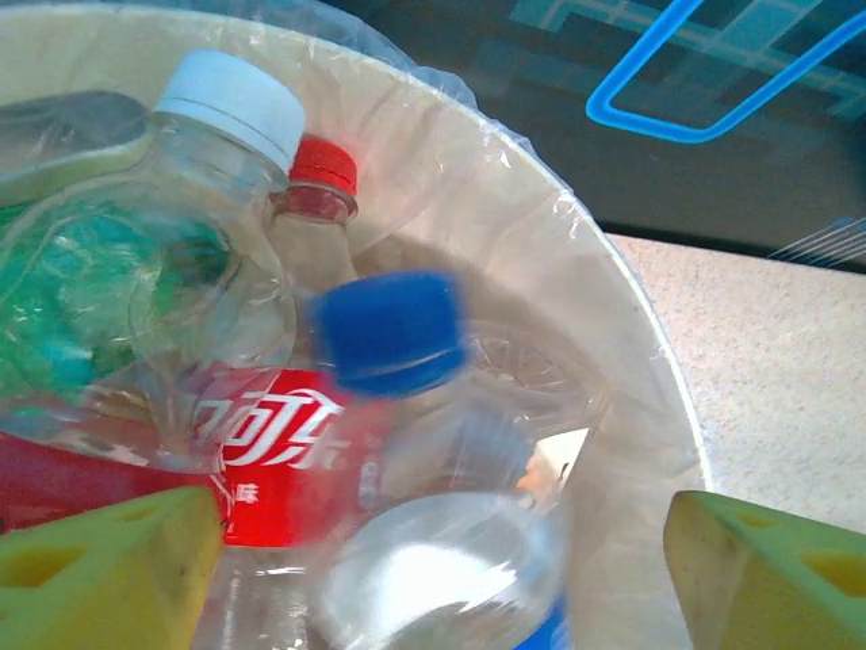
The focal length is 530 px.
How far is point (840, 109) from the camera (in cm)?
40.2
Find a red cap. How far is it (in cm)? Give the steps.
Location: (322, 163)
Opposite edges: (322, 183), (332, 142)
Size in pixels = sqrt((332 - 322)^2 + (183 - 142)^2) = 42 px
Actual size ≈ 1.5 cm
Distance from the camera = focal length * actual size / size in pixels = 530 * 1.5 / 42 = 18.9 cm
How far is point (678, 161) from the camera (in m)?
0.462
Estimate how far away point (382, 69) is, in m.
0.153
